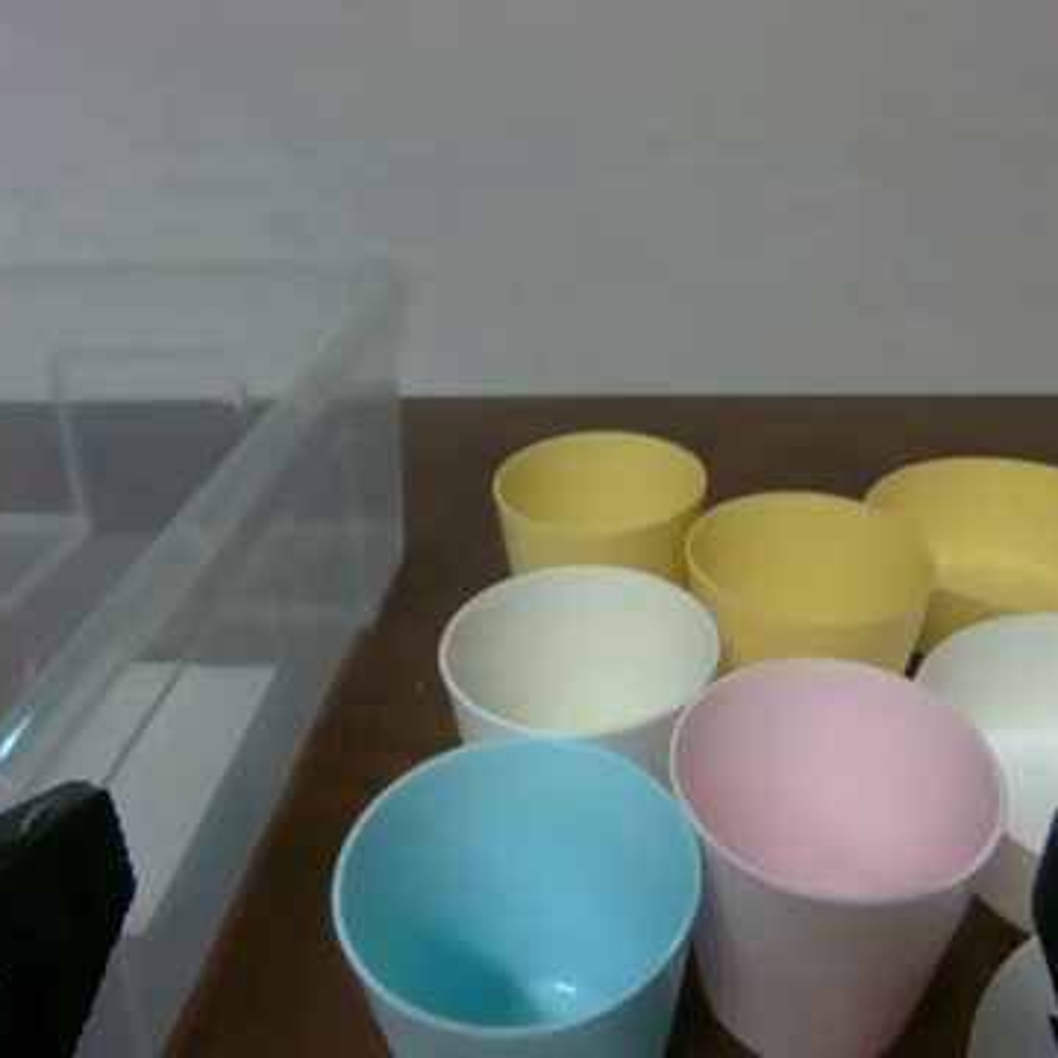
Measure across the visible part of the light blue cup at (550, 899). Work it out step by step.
Actual size ≈ 7.5 cm
Endpoints: (333, 899), (697, 899)
Apparent size = 697 − 333 = 364 px
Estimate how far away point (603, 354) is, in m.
0.609
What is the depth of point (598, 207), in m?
0.561
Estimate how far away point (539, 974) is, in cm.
25.8
